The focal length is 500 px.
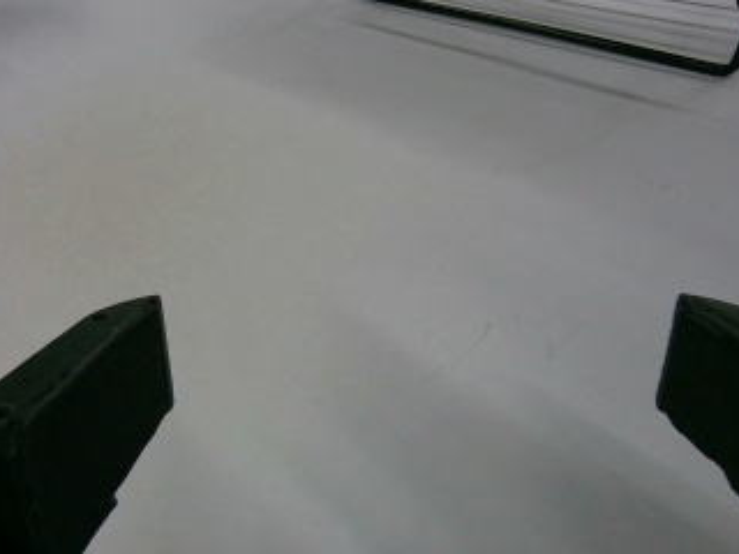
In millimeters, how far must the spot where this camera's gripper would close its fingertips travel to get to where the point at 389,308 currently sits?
45

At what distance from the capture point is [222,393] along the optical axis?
0.490 ft

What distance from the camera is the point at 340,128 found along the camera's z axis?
0.722 ft

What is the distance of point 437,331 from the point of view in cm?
14.9

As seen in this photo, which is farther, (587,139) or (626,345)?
(587,139)

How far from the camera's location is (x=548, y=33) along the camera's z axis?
0.234m

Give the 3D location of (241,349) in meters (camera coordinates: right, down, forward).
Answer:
(-0.040, 0.023, 0.158)

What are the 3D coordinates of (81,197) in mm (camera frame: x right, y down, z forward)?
(-130, -36, 225)

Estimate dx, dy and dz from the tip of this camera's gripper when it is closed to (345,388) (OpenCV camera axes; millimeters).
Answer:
(-15, 25, 30)

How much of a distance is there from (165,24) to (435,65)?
0.656 ft

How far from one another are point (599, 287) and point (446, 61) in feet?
0.466

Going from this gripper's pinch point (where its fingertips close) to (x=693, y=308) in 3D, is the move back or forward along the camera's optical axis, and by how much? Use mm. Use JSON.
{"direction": "back", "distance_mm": 31}

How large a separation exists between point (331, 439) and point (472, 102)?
152 mm

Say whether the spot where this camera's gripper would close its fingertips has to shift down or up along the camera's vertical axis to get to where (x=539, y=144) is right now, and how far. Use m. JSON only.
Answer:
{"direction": "up", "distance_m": 0.057}

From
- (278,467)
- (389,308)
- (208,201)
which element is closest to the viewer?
(278,467)

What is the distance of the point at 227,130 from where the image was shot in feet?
0.774

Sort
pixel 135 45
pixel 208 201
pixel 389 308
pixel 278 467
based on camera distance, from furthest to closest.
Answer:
pixel 135 45, pixel 208 201, pixel 389 308, pixel 278 467

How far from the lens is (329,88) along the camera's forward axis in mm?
242

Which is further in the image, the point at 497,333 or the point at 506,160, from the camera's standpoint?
the point at 506,160

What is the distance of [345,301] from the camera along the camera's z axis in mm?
162

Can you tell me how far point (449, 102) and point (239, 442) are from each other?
16.1 centimetres

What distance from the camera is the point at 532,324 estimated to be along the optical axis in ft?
0.474

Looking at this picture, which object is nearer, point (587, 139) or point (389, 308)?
point (389, 308)

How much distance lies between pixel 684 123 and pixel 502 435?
5.44 inches

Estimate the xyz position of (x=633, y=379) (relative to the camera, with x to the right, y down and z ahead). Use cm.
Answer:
(6.8, 2.7, 12.9)

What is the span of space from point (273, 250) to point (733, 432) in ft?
0.469

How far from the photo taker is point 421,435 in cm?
13.1
